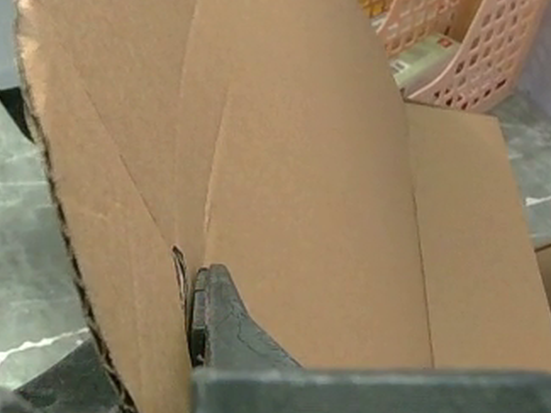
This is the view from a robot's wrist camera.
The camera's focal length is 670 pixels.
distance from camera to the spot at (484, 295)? 31.8cm.
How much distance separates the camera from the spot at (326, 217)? 20.7cm.
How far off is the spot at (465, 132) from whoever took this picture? 38.7cm.
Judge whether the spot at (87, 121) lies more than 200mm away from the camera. No.
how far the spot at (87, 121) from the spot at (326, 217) 12.7cm.
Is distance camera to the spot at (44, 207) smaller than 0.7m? Yes.
